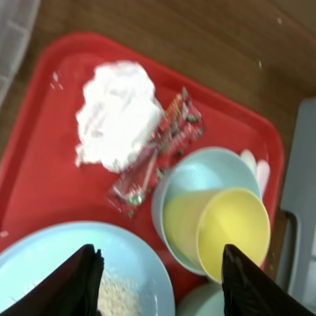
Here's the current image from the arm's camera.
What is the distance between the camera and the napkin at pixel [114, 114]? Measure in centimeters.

~26.1 centimeters

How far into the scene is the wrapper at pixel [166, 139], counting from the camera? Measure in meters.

~0.286 meters

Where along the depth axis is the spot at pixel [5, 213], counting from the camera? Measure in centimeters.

~23.7 centimeters

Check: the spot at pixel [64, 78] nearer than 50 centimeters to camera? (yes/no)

yes

